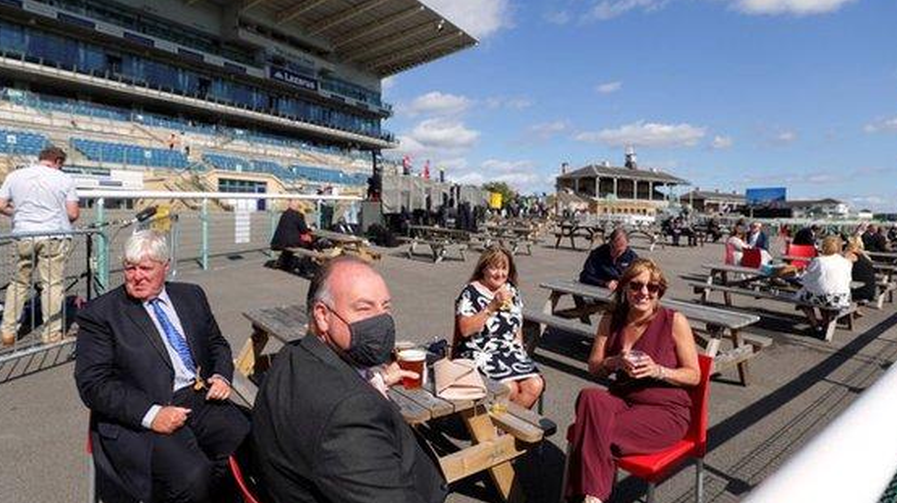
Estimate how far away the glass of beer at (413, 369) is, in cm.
309.9
